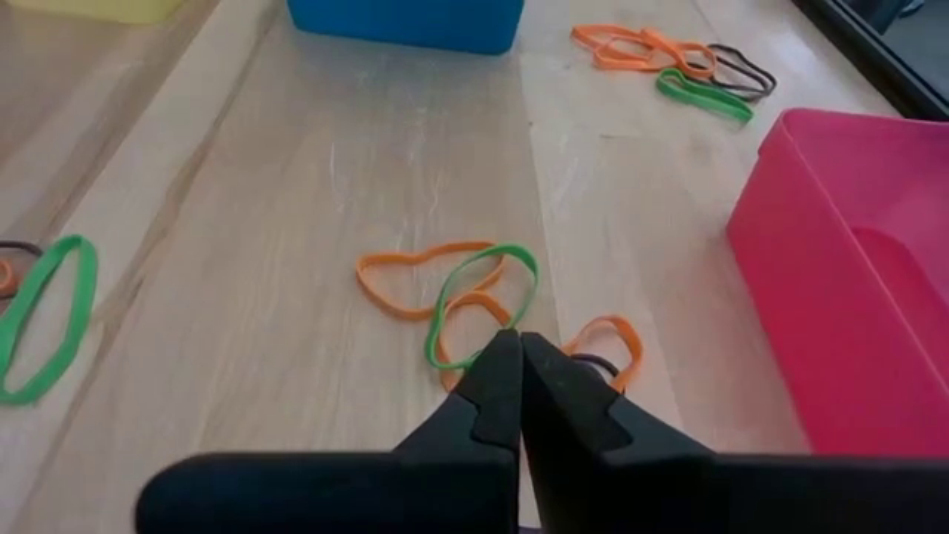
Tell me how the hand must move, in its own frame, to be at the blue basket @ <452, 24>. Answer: The gripper should go 2.8 cm left, 10.0 cm up and 29.0 cm forward.
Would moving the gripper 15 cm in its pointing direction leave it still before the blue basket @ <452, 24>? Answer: Yes.
